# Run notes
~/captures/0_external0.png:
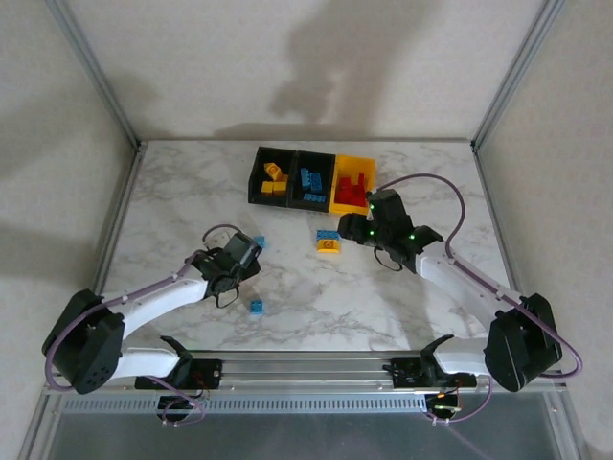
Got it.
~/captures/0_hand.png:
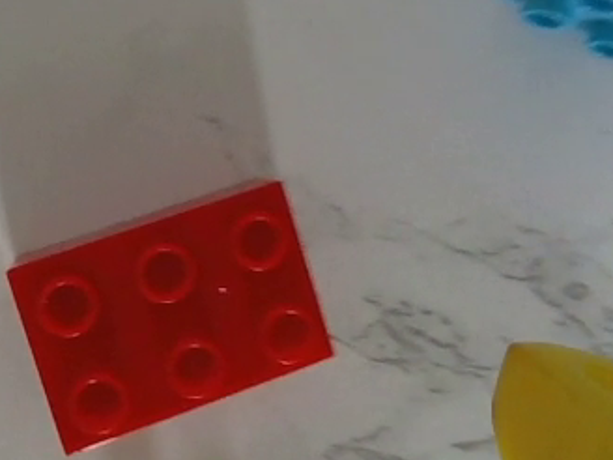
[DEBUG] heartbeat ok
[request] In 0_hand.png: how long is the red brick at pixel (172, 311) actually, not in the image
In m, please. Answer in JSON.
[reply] {"value_m": 0.046}
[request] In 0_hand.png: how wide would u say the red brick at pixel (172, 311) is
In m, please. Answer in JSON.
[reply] {"value_m": 0.031}
